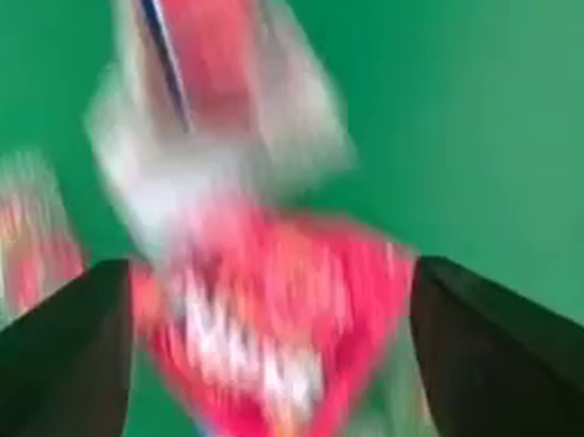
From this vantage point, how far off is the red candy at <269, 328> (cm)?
About 20.7 cm
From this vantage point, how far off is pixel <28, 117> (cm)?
About 23.0 cm
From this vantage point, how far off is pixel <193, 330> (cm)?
About 20.4 cm
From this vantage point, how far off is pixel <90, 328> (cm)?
About 7.9 cm
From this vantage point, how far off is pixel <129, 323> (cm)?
About 9.3 cm
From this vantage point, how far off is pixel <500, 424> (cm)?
About 8.6 cm
